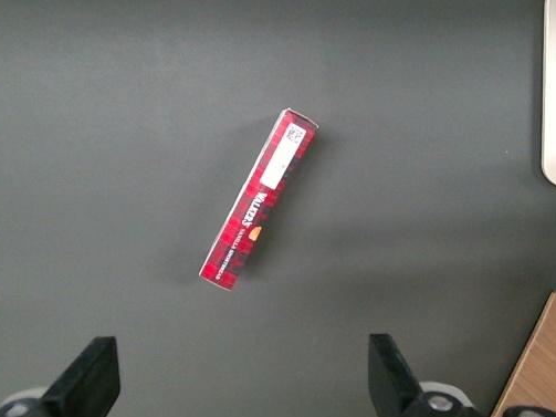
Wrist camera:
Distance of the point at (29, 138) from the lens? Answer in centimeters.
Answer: That's 53.8 centimeters.
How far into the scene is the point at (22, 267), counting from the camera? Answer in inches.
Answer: It's roughly 22.2 inches from the lens.
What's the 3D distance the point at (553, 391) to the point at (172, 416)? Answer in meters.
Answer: Close to 0.500 meters.
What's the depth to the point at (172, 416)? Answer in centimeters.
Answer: Its depth is about 60.8 centimeters.
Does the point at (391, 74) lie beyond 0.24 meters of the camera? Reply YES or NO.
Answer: YES
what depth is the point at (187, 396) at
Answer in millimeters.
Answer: Close to 603 millimeters.
